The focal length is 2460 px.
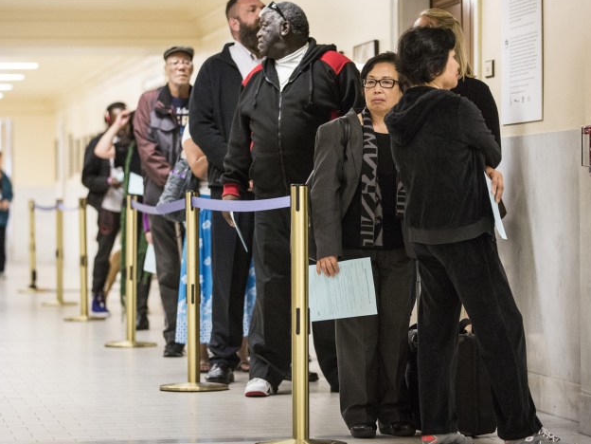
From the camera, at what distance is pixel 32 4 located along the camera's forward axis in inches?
1019

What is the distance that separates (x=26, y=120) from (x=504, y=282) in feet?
153

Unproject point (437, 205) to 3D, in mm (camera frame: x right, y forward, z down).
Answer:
(528, 9184, -62)

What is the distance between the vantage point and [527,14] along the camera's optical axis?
11968mm

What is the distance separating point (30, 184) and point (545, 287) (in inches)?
1760

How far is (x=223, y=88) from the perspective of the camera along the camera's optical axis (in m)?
14.2

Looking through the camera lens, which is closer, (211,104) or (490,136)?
(490,136)

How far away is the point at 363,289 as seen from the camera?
9.84 metres

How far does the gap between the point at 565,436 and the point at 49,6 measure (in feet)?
54.5

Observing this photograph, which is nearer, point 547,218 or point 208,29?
point 547,218

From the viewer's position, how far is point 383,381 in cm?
1033

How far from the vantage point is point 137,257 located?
64.2 ft

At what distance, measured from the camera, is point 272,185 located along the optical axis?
493 inches

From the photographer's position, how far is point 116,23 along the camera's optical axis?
27.1 meters

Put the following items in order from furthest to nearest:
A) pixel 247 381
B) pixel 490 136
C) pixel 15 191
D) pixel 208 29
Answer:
pixel 15 191, pixel 208 29, pixel 247 381, pixel 490 136

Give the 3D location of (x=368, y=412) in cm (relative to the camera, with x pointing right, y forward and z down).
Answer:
(31, 1030, 79)

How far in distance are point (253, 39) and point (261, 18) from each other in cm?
160

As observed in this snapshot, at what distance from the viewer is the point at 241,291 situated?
14.0 m

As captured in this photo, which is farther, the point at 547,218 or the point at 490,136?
the point at 547,218

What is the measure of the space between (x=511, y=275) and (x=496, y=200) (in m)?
2.93

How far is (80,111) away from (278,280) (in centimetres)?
3525

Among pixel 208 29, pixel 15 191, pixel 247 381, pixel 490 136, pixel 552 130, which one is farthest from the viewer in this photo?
pixel 15 191

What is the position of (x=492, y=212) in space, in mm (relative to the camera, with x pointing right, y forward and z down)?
(737, 9190, -37)
